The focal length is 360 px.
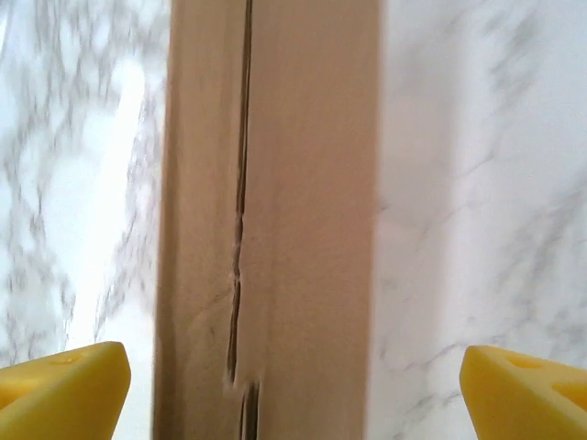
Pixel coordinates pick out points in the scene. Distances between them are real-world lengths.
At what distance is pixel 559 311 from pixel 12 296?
389 mm

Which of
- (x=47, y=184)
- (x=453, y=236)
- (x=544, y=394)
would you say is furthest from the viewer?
(x=453, y=236)

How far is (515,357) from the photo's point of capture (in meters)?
0.082

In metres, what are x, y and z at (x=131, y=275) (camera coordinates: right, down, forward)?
(-0.109, 0.035, 0.243)

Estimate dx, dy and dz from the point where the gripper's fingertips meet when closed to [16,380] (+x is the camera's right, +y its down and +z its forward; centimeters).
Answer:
(-5.6, -0.5, -2.2)

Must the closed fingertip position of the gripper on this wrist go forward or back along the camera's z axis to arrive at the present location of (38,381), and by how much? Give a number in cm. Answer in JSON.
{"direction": "back", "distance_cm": 2.3}

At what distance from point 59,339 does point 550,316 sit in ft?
1.156

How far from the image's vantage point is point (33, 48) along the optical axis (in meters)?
0.241

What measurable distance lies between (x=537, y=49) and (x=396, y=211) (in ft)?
0.564

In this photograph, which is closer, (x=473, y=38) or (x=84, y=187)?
(x=84, y=187)

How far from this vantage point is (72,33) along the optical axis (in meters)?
0.244

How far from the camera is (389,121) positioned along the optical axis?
26.5 centimetres

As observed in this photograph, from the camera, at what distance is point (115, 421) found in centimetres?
8.9

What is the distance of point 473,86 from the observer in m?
0.273

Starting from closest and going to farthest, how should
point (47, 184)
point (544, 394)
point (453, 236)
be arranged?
point (544, 394)
point (47, 184)
point (453, 236)

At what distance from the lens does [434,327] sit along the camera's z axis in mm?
263

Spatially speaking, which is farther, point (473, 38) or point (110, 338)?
point (473, 38)

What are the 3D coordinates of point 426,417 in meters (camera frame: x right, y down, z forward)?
(0.096, 0.141, 0.260)

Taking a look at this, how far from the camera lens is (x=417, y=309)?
0.262 metres

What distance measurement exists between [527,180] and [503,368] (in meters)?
0.248

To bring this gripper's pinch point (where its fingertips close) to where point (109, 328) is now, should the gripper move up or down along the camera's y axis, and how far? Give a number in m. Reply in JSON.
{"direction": "down", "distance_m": 0.035}

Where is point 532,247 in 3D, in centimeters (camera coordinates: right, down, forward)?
(18.2, 1.9, 27.3)

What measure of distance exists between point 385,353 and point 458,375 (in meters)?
0.058

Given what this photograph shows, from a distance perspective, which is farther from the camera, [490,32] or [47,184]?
[490,32]

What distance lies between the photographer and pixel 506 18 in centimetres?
27.8

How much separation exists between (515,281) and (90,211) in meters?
0.310

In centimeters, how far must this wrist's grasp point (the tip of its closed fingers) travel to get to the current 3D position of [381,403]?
19.8
